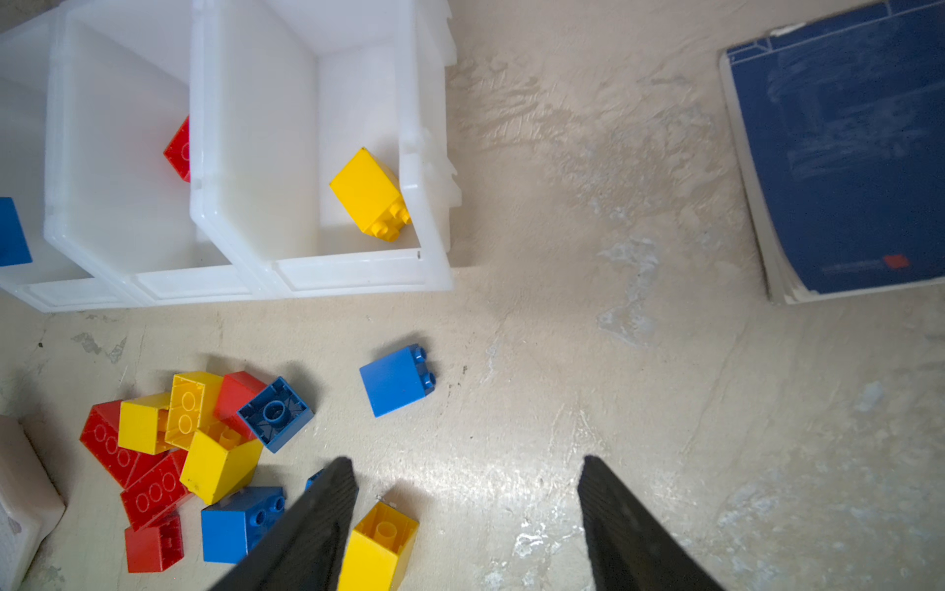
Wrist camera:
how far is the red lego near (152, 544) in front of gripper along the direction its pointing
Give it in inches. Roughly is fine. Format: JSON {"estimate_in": 4}
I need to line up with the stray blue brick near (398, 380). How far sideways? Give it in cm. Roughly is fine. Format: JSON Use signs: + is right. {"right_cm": -4}
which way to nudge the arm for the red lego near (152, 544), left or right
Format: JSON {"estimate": "left"}
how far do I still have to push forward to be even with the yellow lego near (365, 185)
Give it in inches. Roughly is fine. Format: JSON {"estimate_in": 6}
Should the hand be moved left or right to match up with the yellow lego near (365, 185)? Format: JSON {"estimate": "left"}
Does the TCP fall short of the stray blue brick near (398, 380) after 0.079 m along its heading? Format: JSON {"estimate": true}
